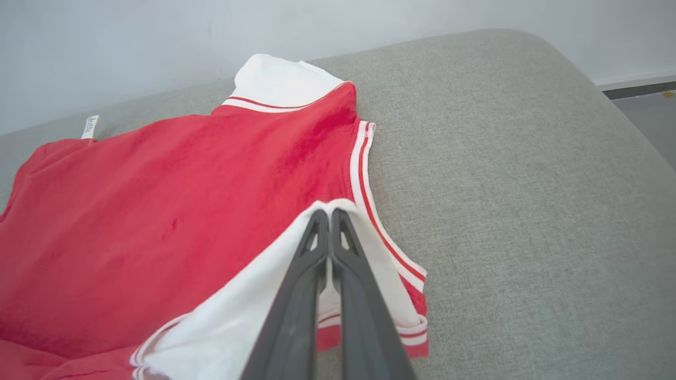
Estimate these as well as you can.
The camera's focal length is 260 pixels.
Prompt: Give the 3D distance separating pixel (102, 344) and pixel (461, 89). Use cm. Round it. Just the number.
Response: 41

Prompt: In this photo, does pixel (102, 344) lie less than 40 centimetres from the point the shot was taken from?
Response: yes

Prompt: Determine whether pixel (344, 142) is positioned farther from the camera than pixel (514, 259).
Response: yes

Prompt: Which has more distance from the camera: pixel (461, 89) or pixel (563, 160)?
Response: pixel (461, 89)

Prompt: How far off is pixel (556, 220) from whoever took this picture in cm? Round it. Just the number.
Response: 20

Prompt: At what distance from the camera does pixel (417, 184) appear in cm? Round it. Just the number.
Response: 22

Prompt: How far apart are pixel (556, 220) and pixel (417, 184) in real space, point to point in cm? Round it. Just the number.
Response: 11

